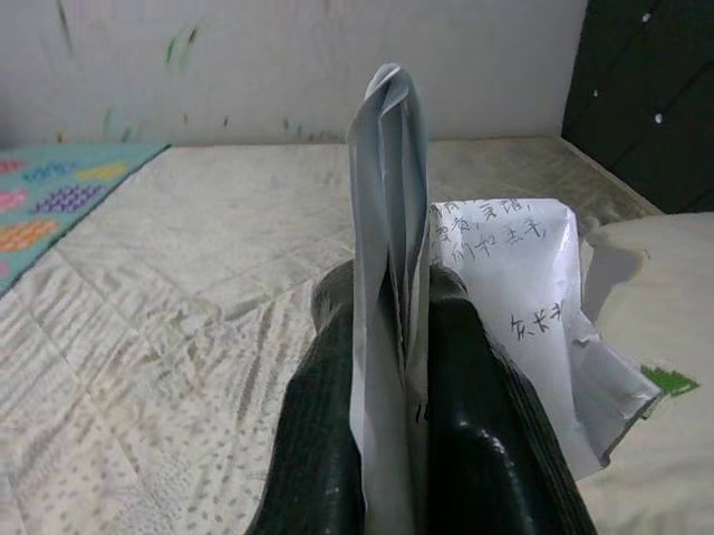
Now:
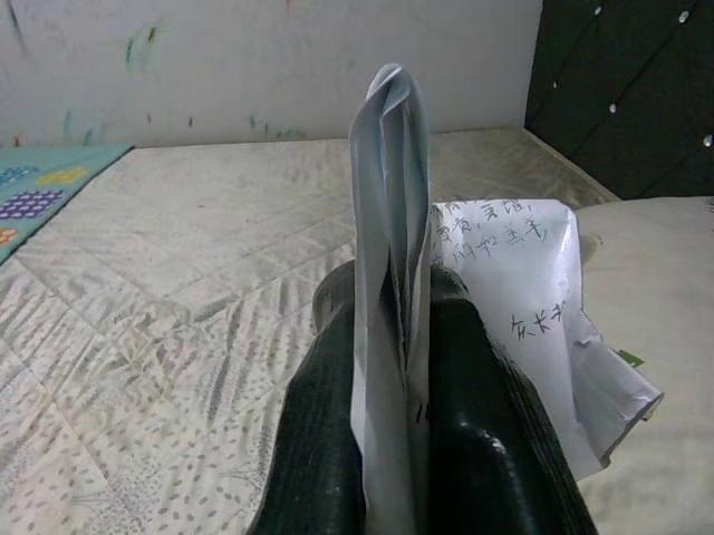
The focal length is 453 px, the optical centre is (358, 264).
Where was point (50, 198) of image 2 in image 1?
[89, 193]
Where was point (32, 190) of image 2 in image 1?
[73, 184]
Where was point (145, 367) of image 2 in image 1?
[177, 363]
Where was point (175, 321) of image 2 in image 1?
[207, 319]
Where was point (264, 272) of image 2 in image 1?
[296, 274]
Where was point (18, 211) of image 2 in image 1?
[59, 205]
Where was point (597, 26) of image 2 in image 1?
[644, 33]
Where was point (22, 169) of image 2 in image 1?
[64, 165]
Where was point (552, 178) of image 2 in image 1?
[590, 189]
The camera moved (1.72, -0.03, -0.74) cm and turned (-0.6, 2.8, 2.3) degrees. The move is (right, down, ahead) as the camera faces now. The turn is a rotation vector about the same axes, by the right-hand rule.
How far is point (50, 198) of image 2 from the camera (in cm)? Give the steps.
Match in image 1: (89, 193)
Lens distortion: small
Without the rotation = (89, 193) rotated by (0.6, -2.8, -2.3) degrees = (55, 198)
Parallax in x = 55 − 50 = 5 px, too small to triangulate
Estimated depth ≈ 106.9 cm
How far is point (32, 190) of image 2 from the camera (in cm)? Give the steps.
Match in image 1: (73, 184)
Lens distortion: small
Without the rotation = (73, 184) rotated by (0.6, -2.8, -2.3) degrees = (37, 189)
Parallax in x = 37 − 32 = 5 px, too small to triangulate
Estimated depth ≈ 111.1 cm
